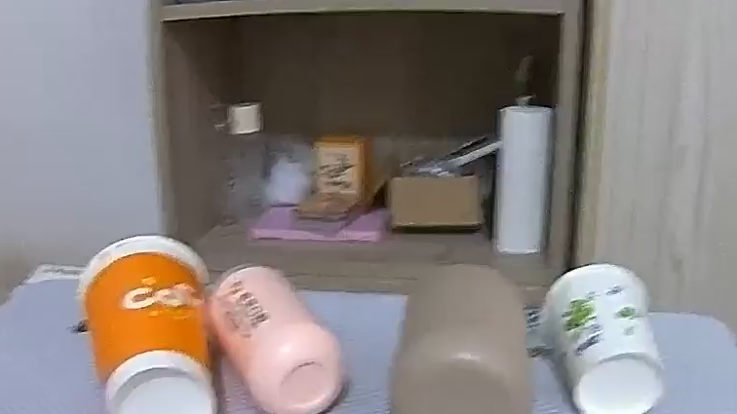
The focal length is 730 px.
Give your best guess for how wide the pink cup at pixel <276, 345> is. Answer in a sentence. From the image, the width of the pink cup at pixel <276, 345> is estimated at 2.1 in.
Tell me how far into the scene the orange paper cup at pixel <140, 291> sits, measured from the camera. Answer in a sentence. The image puts the orange paper cup at pixel <140, 291> at a depth of 15.8 in.
